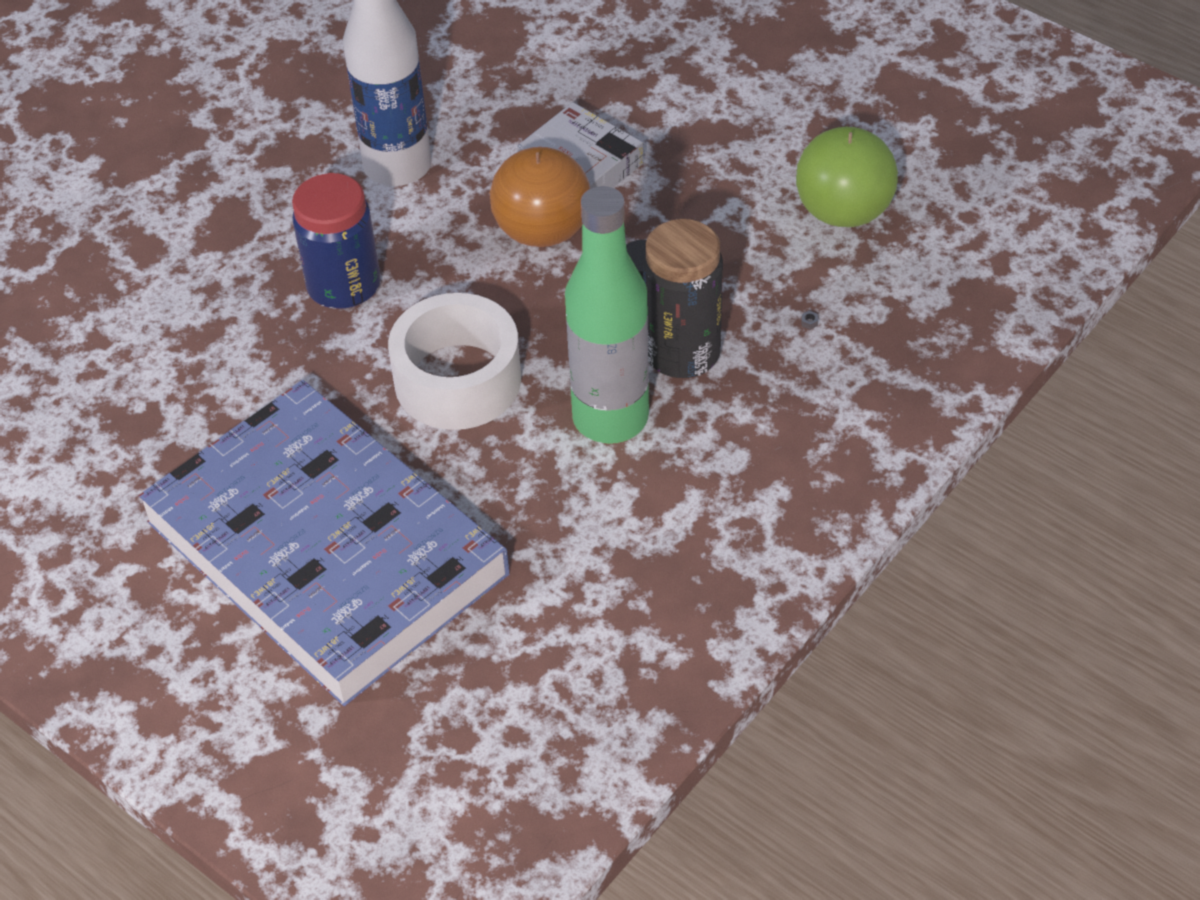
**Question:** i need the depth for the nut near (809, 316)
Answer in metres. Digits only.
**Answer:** 1.67

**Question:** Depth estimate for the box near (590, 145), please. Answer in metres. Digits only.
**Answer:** 1.77

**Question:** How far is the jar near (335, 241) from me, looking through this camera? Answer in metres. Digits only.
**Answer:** 1.62

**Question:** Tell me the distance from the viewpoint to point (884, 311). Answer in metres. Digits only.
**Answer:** 1.67

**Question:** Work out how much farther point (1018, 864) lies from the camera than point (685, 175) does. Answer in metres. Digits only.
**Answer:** 0.55

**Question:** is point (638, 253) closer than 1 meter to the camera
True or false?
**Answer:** False.

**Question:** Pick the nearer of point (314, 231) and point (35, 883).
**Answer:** point (314, 231)

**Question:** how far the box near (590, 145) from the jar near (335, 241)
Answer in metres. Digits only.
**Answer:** 0.26

